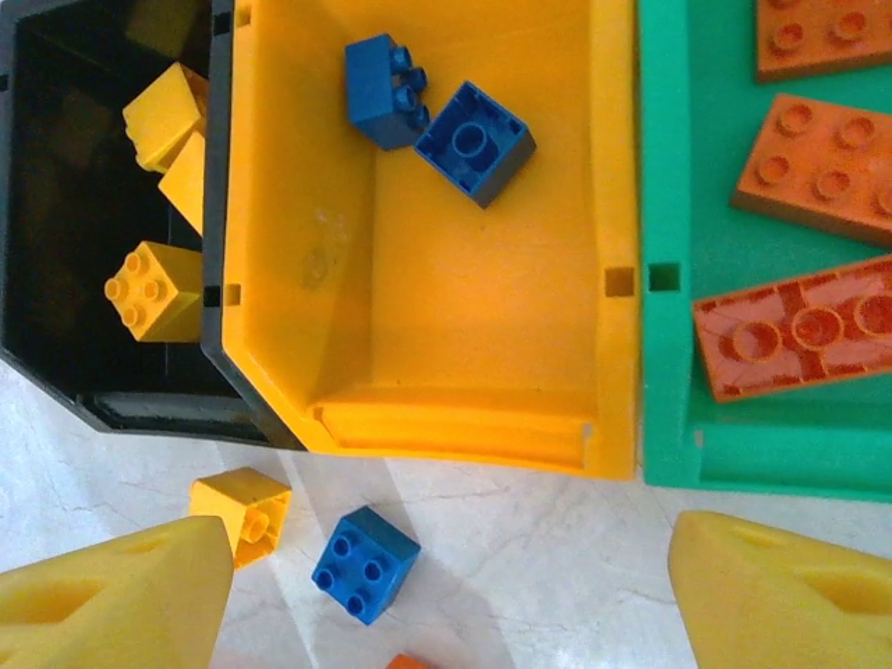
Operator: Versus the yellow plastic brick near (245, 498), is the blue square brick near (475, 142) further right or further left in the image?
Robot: right
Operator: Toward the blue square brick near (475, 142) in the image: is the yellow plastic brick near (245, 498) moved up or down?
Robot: up
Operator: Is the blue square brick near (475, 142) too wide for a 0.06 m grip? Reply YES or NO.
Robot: NO
